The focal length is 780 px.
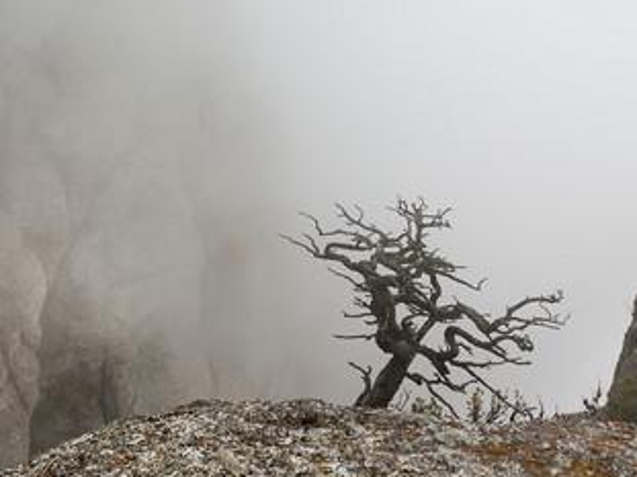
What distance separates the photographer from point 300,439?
16.8 m

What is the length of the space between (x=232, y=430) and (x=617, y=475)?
7728mm

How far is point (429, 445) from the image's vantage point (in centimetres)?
1706

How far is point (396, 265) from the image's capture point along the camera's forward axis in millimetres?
33253

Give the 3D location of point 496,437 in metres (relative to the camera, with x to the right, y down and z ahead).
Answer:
(3.80, 4.33, 17.83)

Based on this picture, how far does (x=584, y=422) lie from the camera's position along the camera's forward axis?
20.0 meters

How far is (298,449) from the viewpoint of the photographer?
53.3ft

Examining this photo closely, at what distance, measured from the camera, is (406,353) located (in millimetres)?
31246

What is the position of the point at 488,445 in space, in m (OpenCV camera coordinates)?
(3.53, 4.39, 17.34)

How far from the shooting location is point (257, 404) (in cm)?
1913

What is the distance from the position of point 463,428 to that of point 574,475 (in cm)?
255

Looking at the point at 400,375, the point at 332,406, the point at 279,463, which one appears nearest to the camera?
the point at 279,463

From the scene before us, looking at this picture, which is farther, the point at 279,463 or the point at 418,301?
the point at 418,301

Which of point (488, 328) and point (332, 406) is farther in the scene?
point (488, 328)

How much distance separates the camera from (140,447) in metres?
16.4

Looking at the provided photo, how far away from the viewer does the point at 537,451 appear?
678 inches

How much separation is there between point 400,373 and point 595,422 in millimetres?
11610

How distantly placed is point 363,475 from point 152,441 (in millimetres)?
4640

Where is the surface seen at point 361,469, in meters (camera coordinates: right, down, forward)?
(0.80, 4.56, 15.70)

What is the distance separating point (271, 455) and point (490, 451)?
4.63 m

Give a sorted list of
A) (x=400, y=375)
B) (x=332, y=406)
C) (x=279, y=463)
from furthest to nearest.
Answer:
1. (x=400, y=375)
2. (x=332, y=406)
3. (x=279, y=463)

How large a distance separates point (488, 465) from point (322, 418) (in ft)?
12.3
